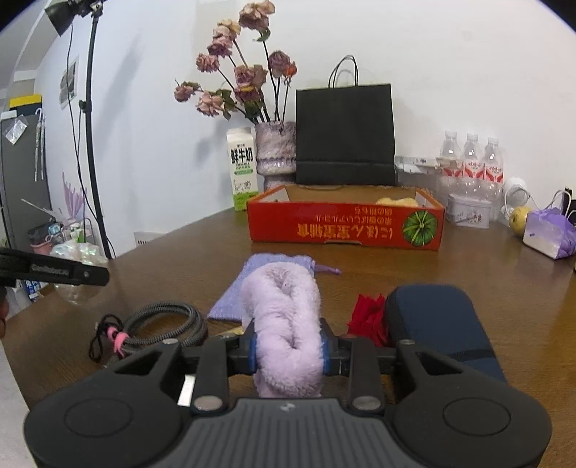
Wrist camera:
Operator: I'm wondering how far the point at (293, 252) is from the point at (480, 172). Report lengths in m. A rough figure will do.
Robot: 0.53
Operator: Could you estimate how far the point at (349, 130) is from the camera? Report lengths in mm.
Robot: 611
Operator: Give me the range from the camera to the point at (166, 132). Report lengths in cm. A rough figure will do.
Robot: 100
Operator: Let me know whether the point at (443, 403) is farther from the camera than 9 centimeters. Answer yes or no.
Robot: No
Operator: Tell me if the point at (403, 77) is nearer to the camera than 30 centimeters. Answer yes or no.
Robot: No
